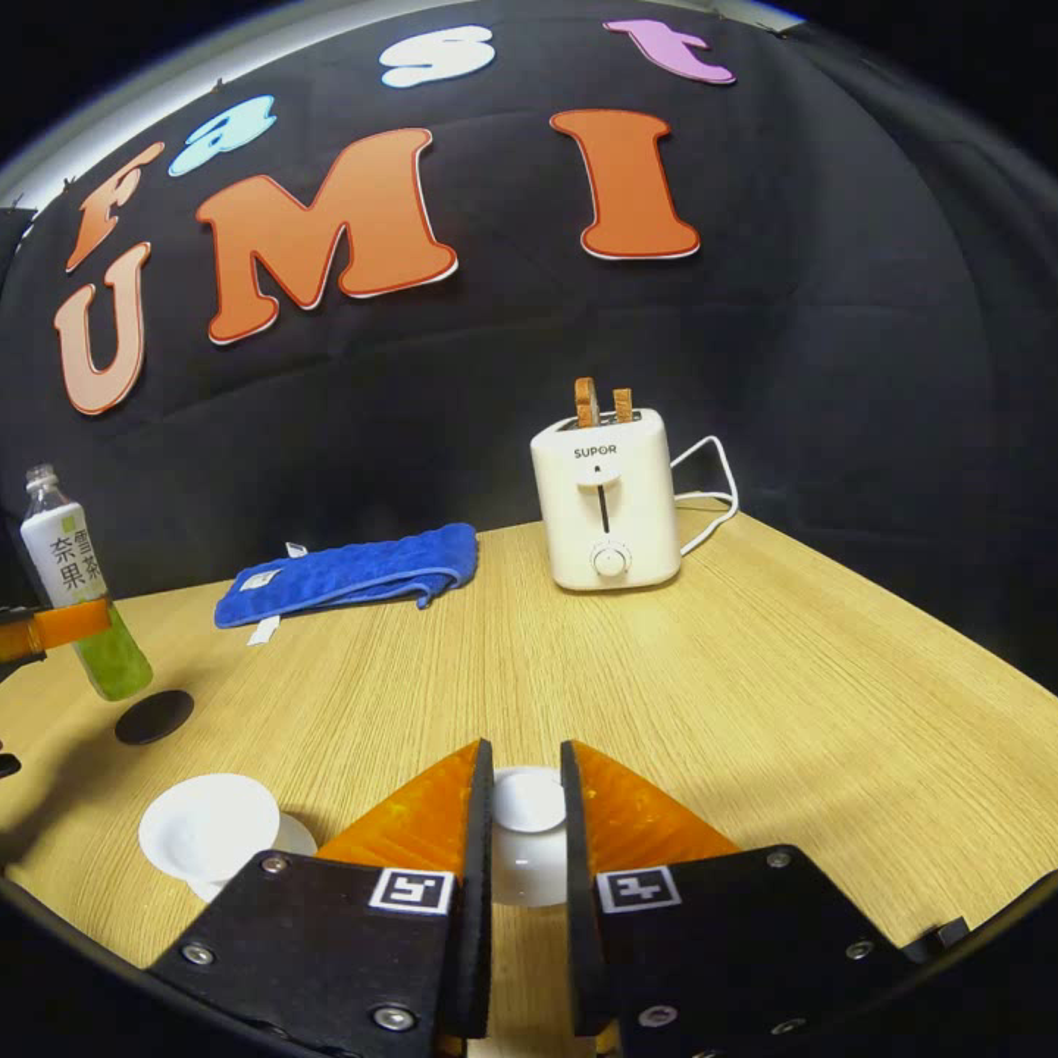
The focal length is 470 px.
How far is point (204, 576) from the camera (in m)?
0.682
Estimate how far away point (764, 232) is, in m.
0.455
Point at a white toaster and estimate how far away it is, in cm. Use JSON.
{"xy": [604, 465], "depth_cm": 38.3}
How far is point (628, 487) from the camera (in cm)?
38.8
